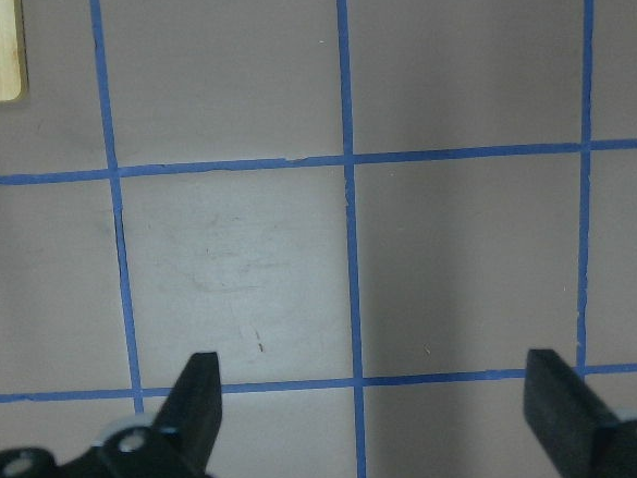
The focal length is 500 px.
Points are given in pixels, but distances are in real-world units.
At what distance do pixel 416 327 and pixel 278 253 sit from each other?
0.538 ft

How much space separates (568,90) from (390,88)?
0.181 metres

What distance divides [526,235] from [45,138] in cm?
50.1

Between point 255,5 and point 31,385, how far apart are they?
1.505 feet

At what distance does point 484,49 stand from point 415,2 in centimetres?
8.3

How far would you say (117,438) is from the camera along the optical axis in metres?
0.094

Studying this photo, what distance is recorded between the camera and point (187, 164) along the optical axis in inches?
20.29

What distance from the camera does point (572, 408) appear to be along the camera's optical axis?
0.111 metres

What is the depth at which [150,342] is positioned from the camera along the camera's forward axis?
0.535 m

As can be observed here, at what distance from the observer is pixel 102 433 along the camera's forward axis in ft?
1.786

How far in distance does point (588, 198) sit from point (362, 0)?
0.305m

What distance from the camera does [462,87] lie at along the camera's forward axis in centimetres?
50.2

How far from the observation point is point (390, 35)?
0.498 metres

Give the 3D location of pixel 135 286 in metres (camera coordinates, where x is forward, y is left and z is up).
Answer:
(0.529, 0.190, -0.050)

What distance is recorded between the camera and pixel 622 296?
1.699 feet

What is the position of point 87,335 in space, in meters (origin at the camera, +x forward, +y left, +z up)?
(0.535, 0.242, -0.102)

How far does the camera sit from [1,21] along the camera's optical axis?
49.6 cm

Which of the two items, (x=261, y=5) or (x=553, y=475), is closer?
(x=261, y=5)

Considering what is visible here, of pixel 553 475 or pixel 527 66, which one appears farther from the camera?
pixel 553 475

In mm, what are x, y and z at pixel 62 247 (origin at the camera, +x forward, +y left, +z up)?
(527, 264, -9)

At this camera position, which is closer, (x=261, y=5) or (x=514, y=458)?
(x=261, y=5)
